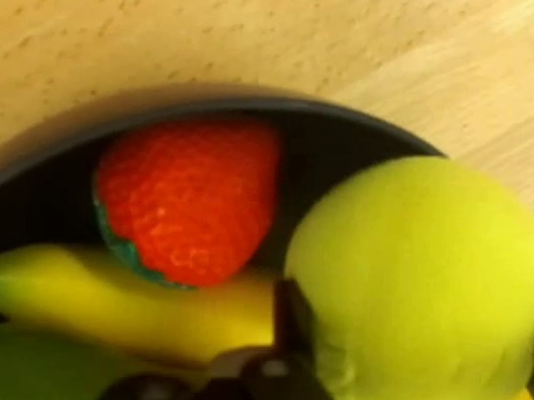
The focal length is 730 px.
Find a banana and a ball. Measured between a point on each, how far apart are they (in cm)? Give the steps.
Banana: pixel (98, 295), depth ≈ 18.8 cm
Ball: pixel (420, 255), depth ≈ 14.7 cm
Difference across the image ≈ 7.7 cm
Depth difference = 18.8 - 14.7 = 4.1 cm
Straight-line distance = sqrt(difference across the image^2 + depth difference^2) = sqrt(7.7^2 + 4.1^2) = 8.7 cm
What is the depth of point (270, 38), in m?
0.20
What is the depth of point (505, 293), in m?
0.15
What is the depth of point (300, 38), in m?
0.21
